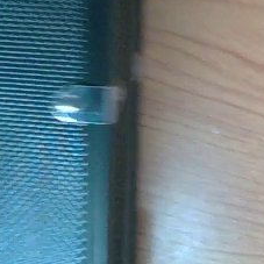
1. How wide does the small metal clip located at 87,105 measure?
0.012 m
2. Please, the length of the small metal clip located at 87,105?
0.020 m
